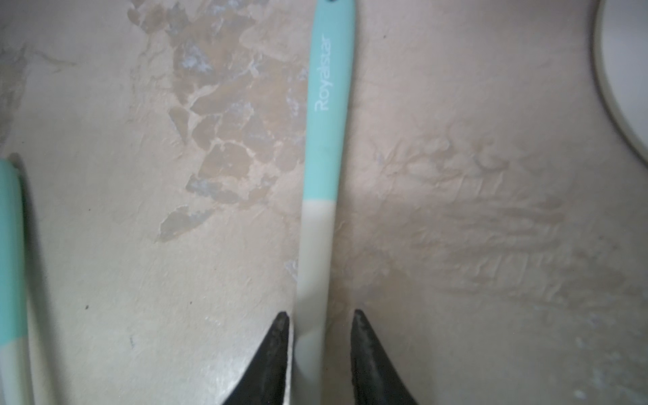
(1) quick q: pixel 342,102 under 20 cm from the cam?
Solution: Yes
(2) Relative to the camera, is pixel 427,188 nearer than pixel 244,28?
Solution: Yes
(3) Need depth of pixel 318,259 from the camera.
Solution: It's 9.9 cm away.
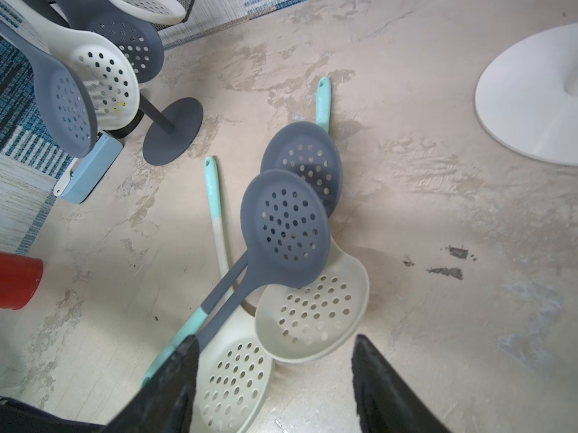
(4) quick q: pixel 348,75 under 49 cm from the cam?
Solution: Yes
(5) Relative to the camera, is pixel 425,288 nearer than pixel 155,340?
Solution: Yes
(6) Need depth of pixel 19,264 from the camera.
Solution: It's 41.6 cm away.
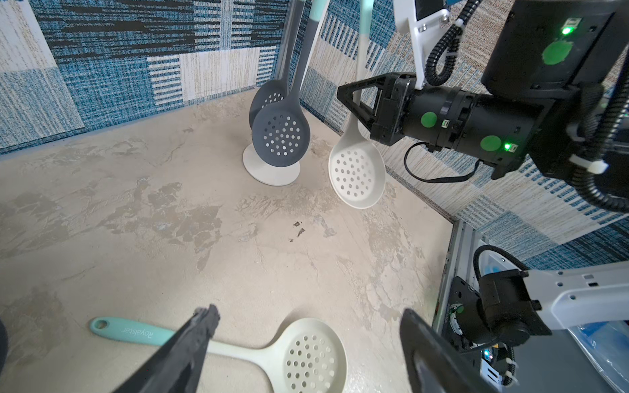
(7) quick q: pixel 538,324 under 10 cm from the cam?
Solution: No
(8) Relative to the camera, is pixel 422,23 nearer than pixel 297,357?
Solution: Yes
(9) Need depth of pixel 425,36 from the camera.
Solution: It's 22.3 cm away.
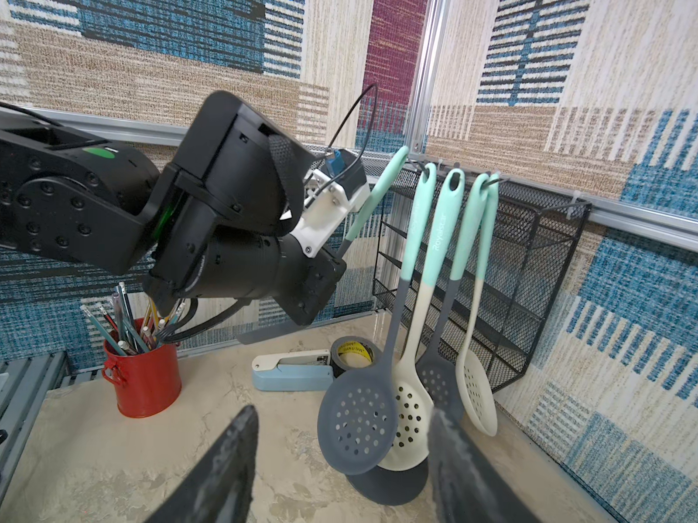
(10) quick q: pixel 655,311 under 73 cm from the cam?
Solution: Yes
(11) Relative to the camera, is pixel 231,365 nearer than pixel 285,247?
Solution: No
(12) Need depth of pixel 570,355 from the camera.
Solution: It's 48.9 cm away.
